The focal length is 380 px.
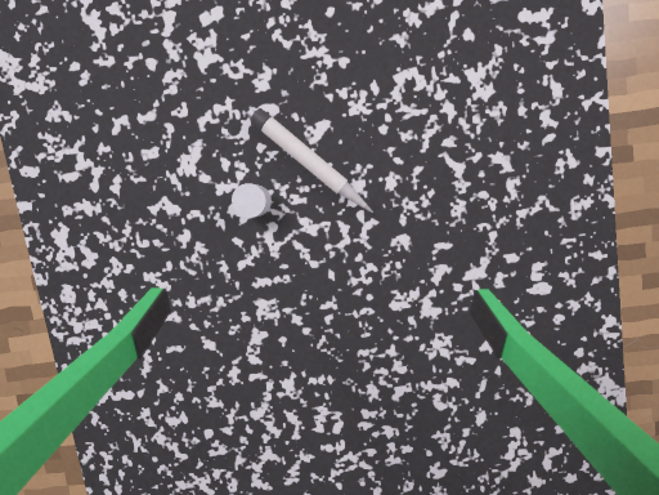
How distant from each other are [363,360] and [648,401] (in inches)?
7.50

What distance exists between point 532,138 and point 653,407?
197 millimetres

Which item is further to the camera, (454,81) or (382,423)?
(382,423)

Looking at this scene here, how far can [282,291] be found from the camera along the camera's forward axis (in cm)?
24.9

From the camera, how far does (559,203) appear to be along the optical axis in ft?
0.781

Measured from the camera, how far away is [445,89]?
9.12 inches

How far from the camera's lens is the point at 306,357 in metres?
0.255

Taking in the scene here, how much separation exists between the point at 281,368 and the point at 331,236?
3.74 inches

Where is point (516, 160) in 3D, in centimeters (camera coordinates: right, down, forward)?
(11.6, -5.4, 23.6)

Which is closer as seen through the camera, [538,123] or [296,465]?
[538,123]

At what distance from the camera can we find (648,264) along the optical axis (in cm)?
24.2

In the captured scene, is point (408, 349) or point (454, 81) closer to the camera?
point (454, 81)

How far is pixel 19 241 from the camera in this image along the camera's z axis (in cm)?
25.0

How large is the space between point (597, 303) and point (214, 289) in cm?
24.9

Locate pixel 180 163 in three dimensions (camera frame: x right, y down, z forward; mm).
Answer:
(-94, -53, 241)

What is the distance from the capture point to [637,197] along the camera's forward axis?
237mm

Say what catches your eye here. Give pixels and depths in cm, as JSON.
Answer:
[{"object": "pen", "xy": [305, 156], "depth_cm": 22.8}, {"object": "cap", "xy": [251, 200], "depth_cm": 22.3}]

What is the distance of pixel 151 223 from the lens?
24.6 cm
